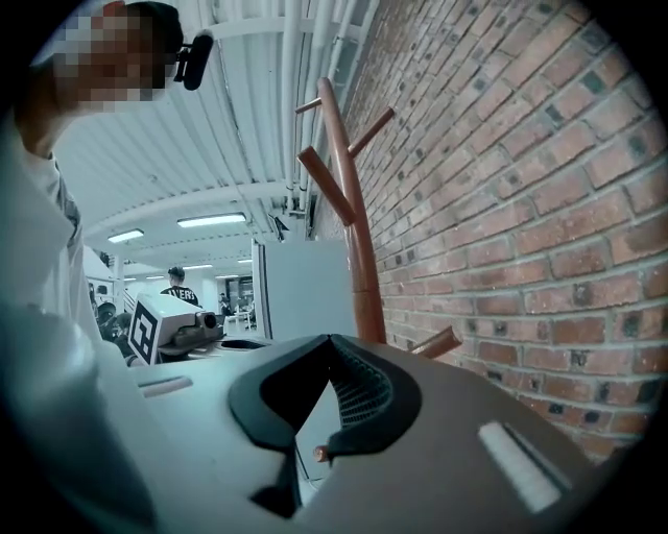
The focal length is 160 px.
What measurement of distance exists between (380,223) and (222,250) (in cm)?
459.9

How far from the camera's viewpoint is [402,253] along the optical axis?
58.4cm

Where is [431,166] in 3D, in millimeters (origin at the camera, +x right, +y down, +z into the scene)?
(284, -293, 375)

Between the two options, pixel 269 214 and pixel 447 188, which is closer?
pixel 447 188

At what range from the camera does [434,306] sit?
17.45 inches

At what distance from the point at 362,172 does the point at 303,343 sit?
0.929 metres

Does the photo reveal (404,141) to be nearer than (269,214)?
Yes

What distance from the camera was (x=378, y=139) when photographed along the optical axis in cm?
59.7

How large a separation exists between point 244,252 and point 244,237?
1.431 ft

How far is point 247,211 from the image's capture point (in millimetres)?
2460

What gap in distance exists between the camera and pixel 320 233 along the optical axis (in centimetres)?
230.6

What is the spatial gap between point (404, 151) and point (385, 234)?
0.345 meters

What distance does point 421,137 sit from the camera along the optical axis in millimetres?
377

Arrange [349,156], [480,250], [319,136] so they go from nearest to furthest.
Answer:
[349,156] < [480,250] < [319,136]

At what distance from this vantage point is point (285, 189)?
2.167m

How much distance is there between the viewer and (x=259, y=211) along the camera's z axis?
2837 millimetres

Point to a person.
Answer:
[180,288]

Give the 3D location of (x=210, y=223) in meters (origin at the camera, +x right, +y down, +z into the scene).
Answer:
(-2.081, -0.701, 2.183)
